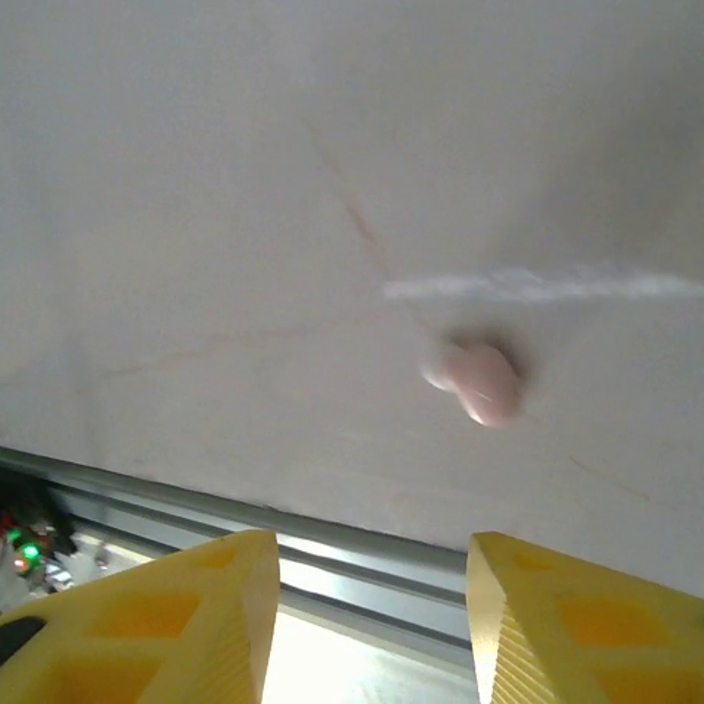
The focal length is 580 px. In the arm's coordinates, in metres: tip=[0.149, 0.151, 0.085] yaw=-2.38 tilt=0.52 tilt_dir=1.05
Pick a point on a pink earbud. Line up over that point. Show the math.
Pink earbud: pixel (478, 382)
Spot straight below the gripper: (510, 343)
Offset right in the image ~ -0.004 m
Offset up in the image ~ -0.009 m
Image right, in the arm's axes = (cos(yaw), sin(yaw)) = (cos(-2.38), sin(-2.38)) = (-0.724, -0.690)
Image up, in the arm's axes = (-sin(yaw), cos(yaw)) = (0.690, -0.724)
Move = offset right * image right + offset up * image up = -0.004 * (-0.724, -0.690) + (-0.009) * (0.690, -0.724) = (-0.003, 0.009) m
New position = tip + move = (0.149, 0.151) + (-0.003, 0.009) = (0.146, 0.160) m
Distance to move = sqrt((-0.003)**2 + 0.009**2) = 0.009 m
Lined up before the move (within 0.02 m)? 0.009 < 0.02, so yes
